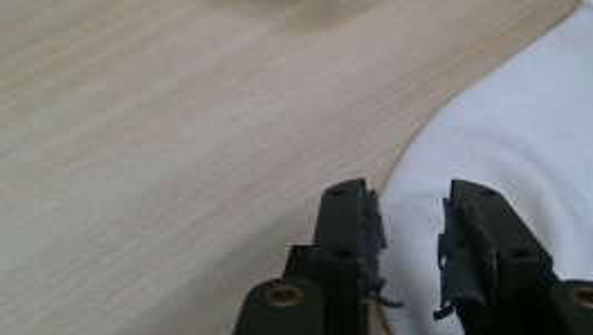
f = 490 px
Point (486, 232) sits 76 millimetres from the camera.
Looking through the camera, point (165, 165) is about 130 millimetres away.
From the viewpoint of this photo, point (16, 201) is 123 millimetres away.
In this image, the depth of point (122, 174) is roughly 128 millimetres.
